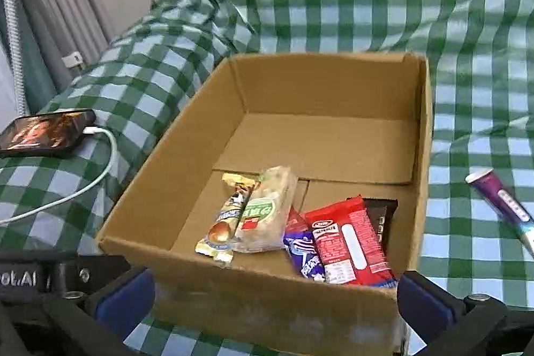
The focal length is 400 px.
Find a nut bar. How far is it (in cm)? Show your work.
Position in the image: (267, 217)
Endpoints: (246, 205), (288, 215)
Apparent size = sqrt((288 - 246)^2 + (215 - 205)^2) = 43 px
Real size ≈ 4.5 cm
Depth = focal length * real size / apparent size = 400 * 4.5 / 43 = 41.9 cm
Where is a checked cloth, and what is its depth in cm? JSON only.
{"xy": [521, 8], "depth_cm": 49.4}
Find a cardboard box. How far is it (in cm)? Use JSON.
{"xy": [313, 163], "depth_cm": 50.5}
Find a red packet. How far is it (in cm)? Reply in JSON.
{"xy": [347, 246], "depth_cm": 36.7}
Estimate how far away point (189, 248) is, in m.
0.442
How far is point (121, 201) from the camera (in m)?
0.371
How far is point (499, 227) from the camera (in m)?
0.402
